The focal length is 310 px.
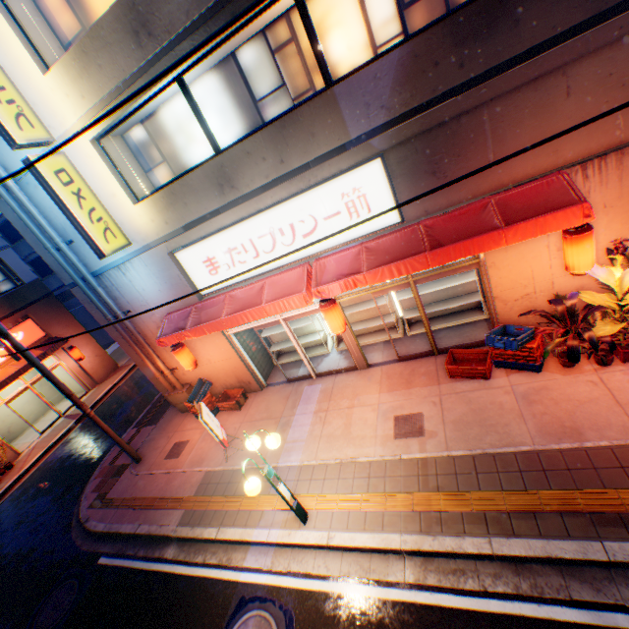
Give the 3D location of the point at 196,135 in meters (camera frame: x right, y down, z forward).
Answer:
(-2.95, -4.47, 7.84)

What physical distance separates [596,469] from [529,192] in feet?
15.7

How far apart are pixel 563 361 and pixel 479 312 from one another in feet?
9.49

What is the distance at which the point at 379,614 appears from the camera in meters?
4.82

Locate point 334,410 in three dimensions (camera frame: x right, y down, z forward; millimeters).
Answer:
(552, 2623, 8609)

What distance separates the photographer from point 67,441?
14906 millimetres

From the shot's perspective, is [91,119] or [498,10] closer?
[498,10]

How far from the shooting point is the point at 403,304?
10.0 metres

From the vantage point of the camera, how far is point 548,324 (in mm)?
7328

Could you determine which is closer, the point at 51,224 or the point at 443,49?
the point at 443,49

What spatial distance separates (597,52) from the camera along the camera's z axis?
5.02 metres

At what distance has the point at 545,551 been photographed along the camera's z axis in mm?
4441

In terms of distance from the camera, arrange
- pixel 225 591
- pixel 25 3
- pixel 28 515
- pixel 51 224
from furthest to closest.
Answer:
pixel 28 515 > pixel 51 224 > pixel 25 3 > pixel 225 591

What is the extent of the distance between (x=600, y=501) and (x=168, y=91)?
11.0m

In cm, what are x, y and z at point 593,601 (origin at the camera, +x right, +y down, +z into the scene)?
(356, 368, 402)

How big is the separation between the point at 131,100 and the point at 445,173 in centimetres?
567

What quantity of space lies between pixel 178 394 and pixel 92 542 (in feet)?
14.8

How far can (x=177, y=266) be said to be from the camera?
8.91m

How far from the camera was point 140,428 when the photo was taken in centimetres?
1244

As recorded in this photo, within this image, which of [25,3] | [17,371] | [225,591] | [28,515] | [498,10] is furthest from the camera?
[17,371]

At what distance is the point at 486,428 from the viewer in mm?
6309

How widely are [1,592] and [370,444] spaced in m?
11.0

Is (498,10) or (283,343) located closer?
(498,10)
